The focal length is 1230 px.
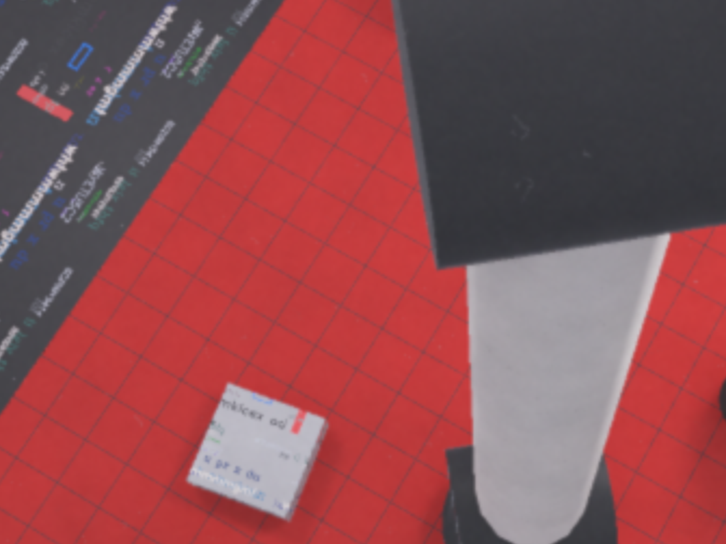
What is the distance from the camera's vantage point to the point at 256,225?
100.9cm

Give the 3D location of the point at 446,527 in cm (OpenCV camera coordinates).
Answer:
(6.1, 18.7, 89.3)

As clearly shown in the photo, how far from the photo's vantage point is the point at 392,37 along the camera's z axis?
3.443 feet

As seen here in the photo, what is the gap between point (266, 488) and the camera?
0.919m

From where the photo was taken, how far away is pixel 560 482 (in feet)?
1.969

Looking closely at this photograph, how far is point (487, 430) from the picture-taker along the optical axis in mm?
568

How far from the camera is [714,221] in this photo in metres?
0.322

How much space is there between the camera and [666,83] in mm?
293

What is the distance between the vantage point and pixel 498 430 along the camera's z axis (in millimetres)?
548

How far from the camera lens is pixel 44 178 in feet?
5.649
